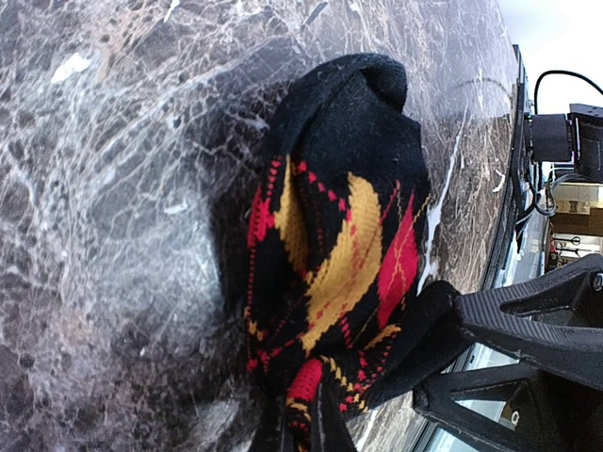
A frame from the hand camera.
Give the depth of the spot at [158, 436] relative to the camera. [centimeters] 6.9 centimeters
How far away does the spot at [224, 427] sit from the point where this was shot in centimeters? 8.2 centimeters
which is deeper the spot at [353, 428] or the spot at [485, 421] The spot at [353, 428]
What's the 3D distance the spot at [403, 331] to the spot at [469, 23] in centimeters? 26.4 centimeters
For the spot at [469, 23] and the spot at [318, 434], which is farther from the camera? The spot at [469, 23]
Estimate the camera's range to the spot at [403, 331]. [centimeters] 9.9 centimeters
